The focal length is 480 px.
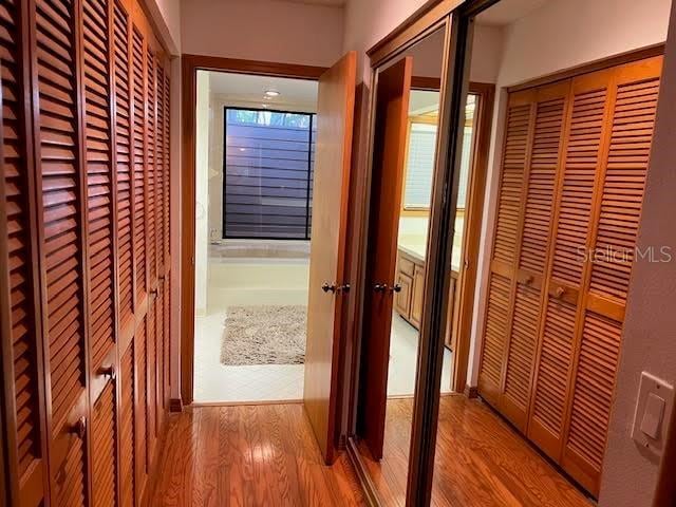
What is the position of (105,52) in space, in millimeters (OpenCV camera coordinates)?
(-581, -502, 1193)

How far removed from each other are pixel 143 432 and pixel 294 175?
4738 millimetres

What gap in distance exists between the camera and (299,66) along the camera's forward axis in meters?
2.54

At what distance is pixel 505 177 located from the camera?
1.42 metres

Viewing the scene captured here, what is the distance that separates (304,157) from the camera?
6211mm

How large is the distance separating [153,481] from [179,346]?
0.78 metres

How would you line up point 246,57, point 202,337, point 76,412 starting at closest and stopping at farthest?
point 76,412
point 246,57
point 202,337

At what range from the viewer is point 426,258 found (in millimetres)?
1631

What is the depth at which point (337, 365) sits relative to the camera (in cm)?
224

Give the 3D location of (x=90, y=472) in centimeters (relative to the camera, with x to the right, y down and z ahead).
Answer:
(-56, 50, 109)

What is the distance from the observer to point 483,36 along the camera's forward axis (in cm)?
140

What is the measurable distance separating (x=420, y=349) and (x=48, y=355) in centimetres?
114

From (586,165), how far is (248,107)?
202 inches

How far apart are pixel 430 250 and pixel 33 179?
1.15 meters

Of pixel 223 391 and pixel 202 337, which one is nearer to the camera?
pixel 223 391

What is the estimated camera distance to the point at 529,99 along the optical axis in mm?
1321

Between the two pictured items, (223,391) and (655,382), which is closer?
(655,382)

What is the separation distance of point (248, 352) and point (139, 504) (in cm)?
187

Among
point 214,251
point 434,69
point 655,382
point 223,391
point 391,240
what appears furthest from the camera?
point 214,251

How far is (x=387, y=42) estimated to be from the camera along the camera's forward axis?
1960mm

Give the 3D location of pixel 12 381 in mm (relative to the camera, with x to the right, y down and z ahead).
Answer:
(-452, 178, 664)

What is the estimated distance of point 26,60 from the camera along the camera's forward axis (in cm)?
72

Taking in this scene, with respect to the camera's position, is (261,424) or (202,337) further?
(202,337)
